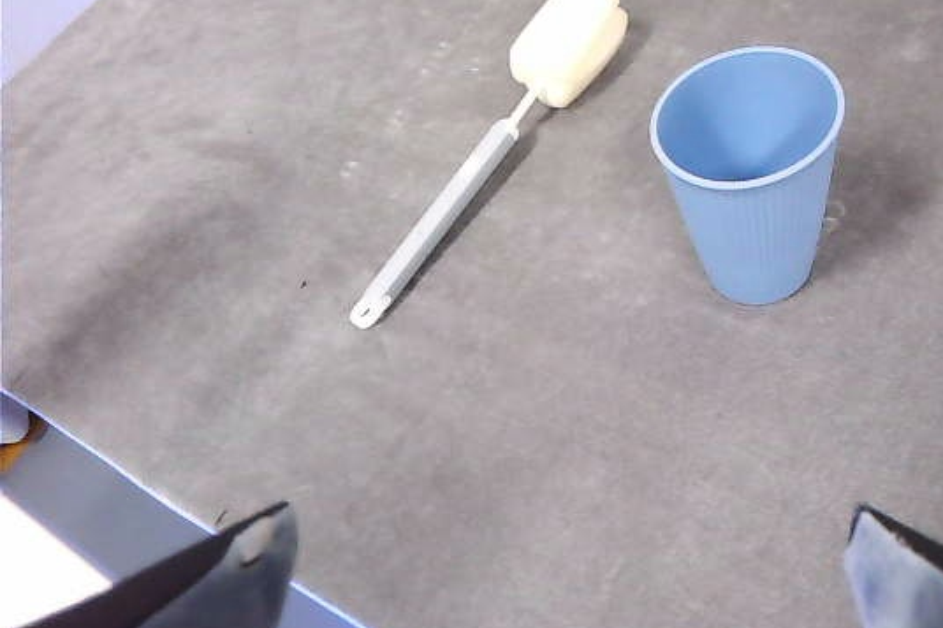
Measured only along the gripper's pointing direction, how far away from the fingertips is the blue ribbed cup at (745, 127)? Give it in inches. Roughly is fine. Roughly 11 in.
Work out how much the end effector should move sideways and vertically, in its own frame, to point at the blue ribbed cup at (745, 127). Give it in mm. 83 mm right, 43 mm up.
